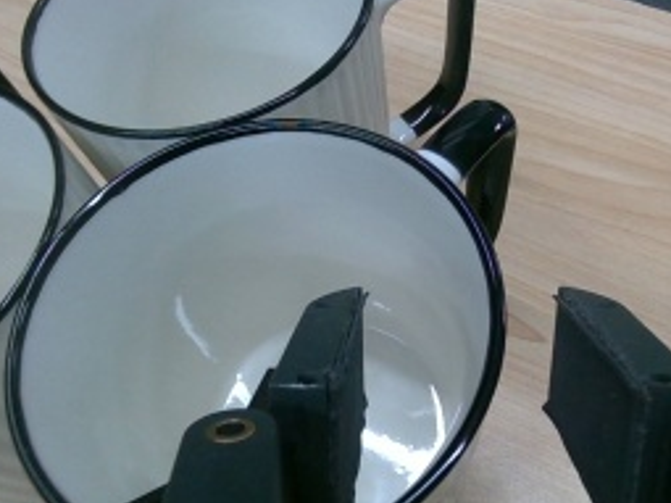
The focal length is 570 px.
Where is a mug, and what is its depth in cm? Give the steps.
Position in the image: (164, 59)
Edge pixels: (30, 80), (464, 80)
Size in the image = 464 - 30 = 434 px
True size ≈ 13.3 cm
Distance = focal length * true size / size in the image = 570 * 13.3 / 434 = 17.5 cm
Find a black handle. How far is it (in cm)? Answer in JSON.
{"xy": [472, 140], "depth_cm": 13.5}
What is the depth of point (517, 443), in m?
0.182
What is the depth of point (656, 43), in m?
0.263
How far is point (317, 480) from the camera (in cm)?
7.2
